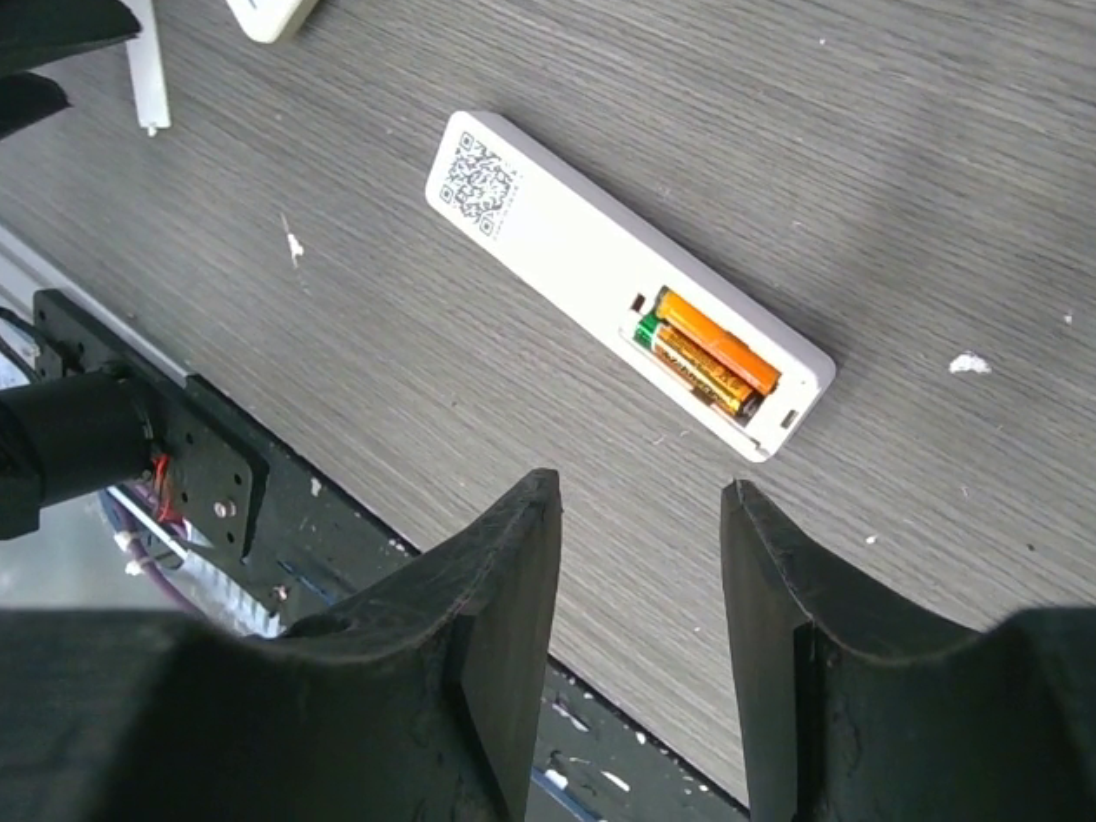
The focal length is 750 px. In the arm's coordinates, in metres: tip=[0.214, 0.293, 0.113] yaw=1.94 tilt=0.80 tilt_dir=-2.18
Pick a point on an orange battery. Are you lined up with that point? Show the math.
Orange battery: pixel (678, 313)
Spot straight below the gripper: (782, 407)
Gap right in the image ≈ -0.033 m
Gap up in the image ≈ 0.025 m
Image right, in the arm's axes = (cos(yaw), sin(yaw)) = (cos(1.94), sin(1.94)) = (-0.361, 0.933)
Image up, in the arm's axes = (-sin(yaw), cos(yaw)) = (-0.933, -0.361)
Move = gap right * image right + gap up * image up = -0.033 * (-0.361, 0.933) + 0.025 * (-0.933, -0.361) = (-0.011, -0.040) m
New position = tip + move = (0.214, 0.293) + (-0.011, -0.040) = (0.203, 0.253) m
Distance to move = sqrt((-0.011)^2 + (-0.040)^2) = 0.041 m
Lined up (within 0.02 m)? 0.041 >= 0.02, so no
